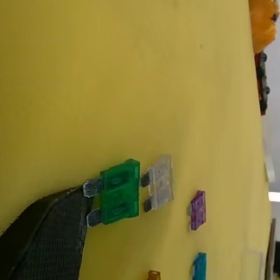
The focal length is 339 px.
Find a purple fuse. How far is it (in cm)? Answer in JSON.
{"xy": [196, 211], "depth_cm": 18.9}
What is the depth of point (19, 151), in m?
0.074
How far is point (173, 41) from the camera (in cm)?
15.4
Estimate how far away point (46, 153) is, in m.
0.082
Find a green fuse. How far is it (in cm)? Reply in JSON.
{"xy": [121, 191], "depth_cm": 10.2}
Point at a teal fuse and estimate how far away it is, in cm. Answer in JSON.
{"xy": [198, 269], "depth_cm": 20.1}
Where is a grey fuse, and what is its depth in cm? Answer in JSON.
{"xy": [158, 180], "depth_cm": 13.7}
